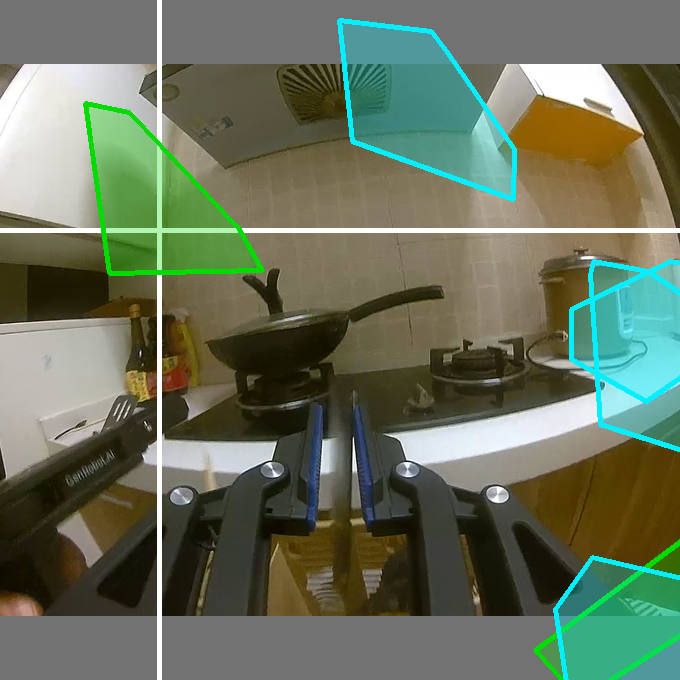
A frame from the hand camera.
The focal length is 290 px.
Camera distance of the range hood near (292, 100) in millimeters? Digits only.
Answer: 619
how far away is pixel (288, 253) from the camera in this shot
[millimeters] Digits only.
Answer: 868
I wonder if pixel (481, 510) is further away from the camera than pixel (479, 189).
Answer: nope
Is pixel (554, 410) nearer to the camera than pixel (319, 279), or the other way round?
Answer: pixel (554, 410)
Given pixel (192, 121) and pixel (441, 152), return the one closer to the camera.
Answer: pixel (192, 121)
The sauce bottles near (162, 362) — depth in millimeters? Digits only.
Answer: 719
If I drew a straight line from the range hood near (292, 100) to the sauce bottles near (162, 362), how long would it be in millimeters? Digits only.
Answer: 833
